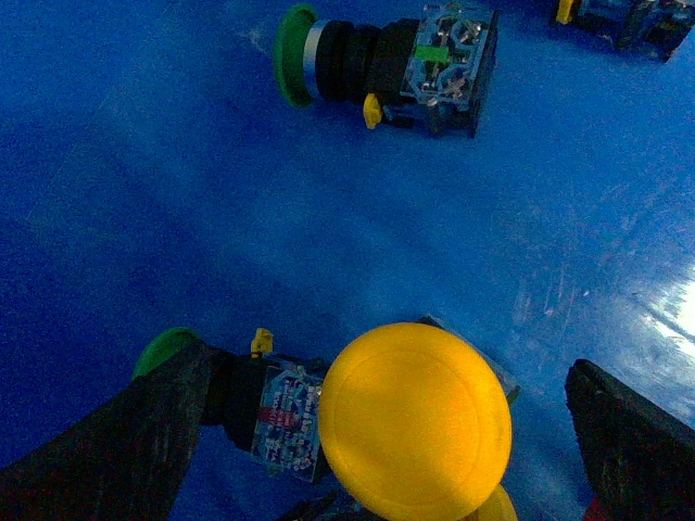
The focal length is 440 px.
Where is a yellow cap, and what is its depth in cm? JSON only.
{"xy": [416, 420], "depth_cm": 7.9}
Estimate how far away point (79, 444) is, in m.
0.067
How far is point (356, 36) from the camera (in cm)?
14.9
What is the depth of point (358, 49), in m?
0.148
